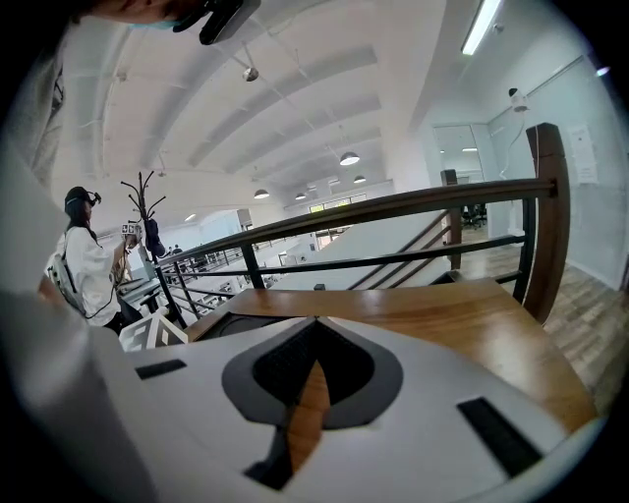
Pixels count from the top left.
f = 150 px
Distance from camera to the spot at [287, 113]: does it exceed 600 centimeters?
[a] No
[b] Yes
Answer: a
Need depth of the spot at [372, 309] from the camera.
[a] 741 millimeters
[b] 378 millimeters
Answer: b
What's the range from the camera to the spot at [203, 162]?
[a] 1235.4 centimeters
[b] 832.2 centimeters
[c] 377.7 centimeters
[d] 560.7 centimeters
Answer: c
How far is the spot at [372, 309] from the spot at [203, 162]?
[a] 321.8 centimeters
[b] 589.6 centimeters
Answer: b
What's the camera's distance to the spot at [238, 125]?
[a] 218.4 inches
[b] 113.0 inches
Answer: b
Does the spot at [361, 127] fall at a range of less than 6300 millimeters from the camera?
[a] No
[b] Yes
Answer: b
